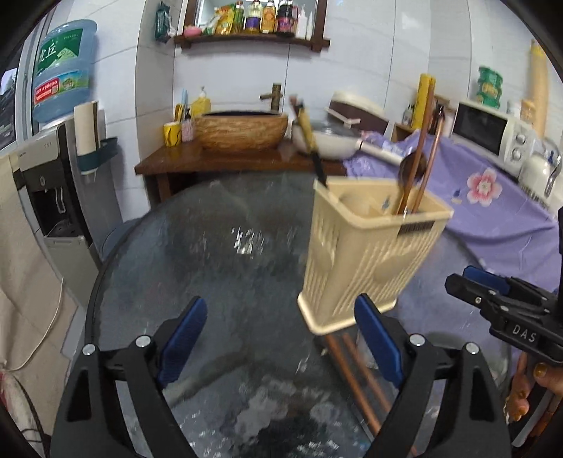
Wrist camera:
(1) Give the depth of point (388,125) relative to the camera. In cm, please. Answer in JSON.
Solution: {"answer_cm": 108.8}
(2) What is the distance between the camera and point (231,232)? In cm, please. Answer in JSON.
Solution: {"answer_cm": 37.8}
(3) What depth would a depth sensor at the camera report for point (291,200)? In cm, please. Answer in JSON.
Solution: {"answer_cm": 49.6}
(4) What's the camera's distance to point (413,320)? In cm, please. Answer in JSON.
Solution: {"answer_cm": 24.7}
